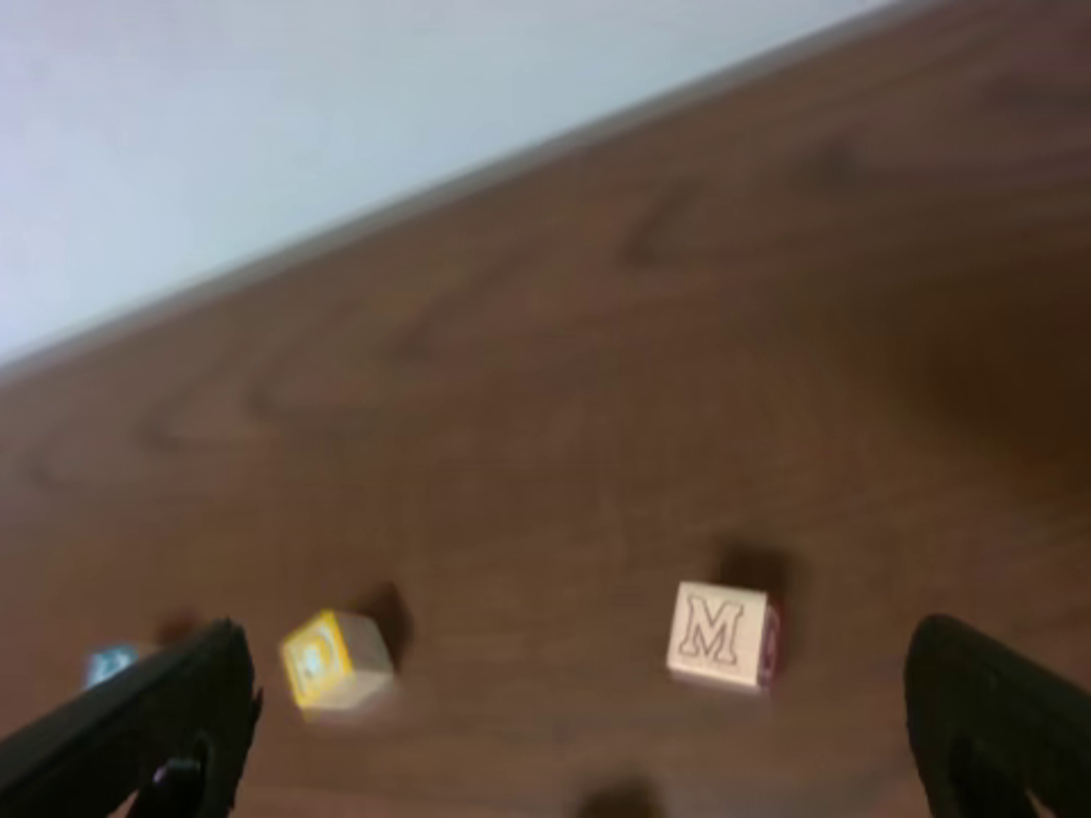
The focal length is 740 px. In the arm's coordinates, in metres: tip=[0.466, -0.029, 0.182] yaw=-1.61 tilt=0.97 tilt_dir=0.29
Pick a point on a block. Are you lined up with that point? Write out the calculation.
Block: at (723, 621)
Spot straight below the gripper: (807, 739)
Error right in the image ≈ -0.018 m
Error up in the image ≈ 0.034 m
Image right, in the arm's axes = (cos(yaw), sin(yaw)) = (cos(-1.61), sin(-1.61)) = (-0.039, -0.999)
Image up, in the arm's axes = (-sin(yaw), cos(yaw)) = (0.999, -0.039)
Move = error right · image right + error up · image up = -0.018 · (-0.039, -0.999) + 0.034 · (0.999, -0.039) = (0.035, 0.017) m
New position = tip + move = (0.466, -0.029) + (0.035, 0.017) = (0.501, -0.012) m
Length of the move = √(0.035² + 0.017²) = 0.039 m
Lined up (within 0.02 m)? 0.039 ≥ 0.02, so no
